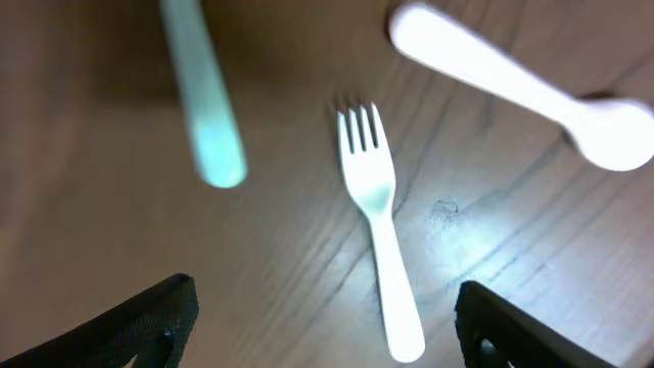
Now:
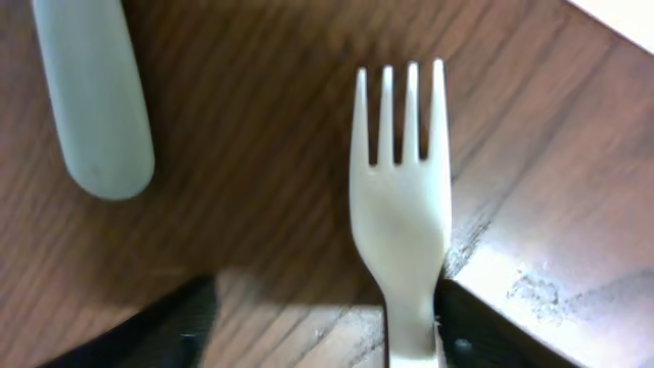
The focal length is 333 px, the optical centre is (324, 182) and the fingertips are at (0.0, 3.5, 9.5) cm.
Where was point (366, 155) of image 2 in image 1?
[348, 148]
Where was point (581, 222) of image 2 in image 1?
[462, 168]
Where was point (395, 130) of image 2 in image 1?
[360, 135]
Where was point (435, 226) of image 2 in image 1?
[387, 179]
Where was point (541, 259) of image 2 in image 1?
[445, 190]
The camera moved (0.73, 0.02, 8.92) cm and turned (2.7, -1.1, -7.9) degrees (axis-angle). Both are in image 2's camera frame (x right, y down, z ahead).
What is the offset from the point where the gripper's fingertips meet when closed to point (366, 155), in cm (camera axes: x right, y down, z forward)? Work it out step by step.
Match in image 1: (348, 148)
Lens distortion: small, but there's too little parallax to triangulate reliably
Estimated depth ~ 8.5 cm
Right of the camera = (x - centre x) * depth / focal length = (366 - 324) * 8.5 / 333 = 1.1 cm
Down from the camera = (y - centre y) * depth / focal length = (155 - 182) * 8.5 / 333 = -0.7 cm
Offset = (right, down, depth) - fingertips = (1.1, -0.7, 8.5) - (0.0, 3.5, 9.5) = (1.1, -4.2, -1.0) cm
Between the fingers? no
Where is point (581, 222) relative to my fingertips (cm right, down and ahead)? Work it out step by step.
Match in image 1: (462, 168)
Lens distortion: small
With the camera's turn undone = (462, 168) rotated by (-2.7, 1.1, 7.9) degrees = (469, 203)
Disparity in x = 469 - 581 = -112 px
Pixels from centre = 469 - 324 = 145 px
Depth = (focal length * move right - pixels from centre * move ahead) / disparity = (333 * 0.73 - 145 * 8.92) / (-112) = (243.09 - 1293.4) / (-112) = -1050.31 / (-112) = 9.4 cm
Right of the camera ~ 7.4 cm
Down from the camera ~ 1.1 cm
Offset = (right, down, depth) - fingertips = (7.4, 1.1, 9.4) - (0.0, 3.5, 9.5) = (7.4, -2.4, -0.1) cm
Between the fingers? no
